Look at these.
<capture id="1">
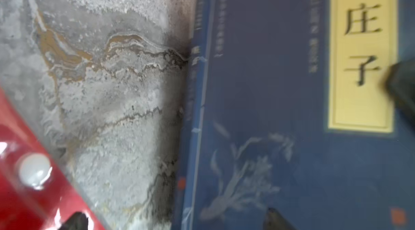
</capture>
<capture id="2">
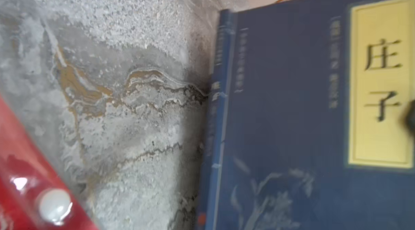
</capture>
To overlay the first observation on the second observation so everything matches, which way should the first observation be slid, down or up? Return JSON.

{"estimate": "down"}

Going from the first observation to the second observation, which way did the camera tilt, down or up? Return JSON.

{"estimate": "up"}

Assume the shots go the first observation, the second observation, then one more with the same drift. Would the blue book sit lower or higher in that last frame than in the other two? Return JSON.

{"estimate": "lower"}

